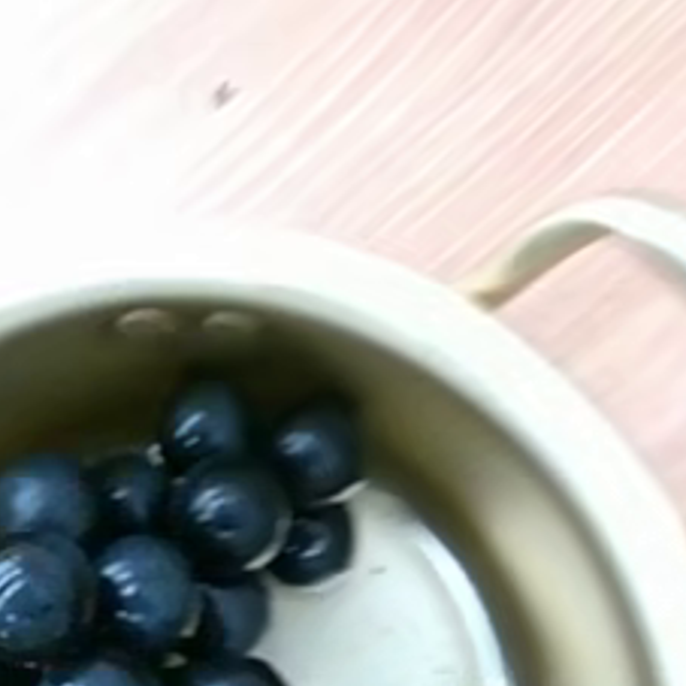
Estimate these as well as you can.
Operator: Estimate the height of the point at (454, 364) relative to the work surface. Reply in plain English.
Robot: It's 7 centimeters up.
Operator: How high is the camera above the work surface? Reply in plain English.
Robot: The camera is at 24 centimeters.
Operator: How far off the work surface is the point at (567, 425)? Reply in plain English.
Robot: It's 7 centimeters up.
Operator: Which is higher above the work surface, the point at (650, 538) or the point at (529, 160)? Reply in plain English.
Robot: It's the point at (650, 538).
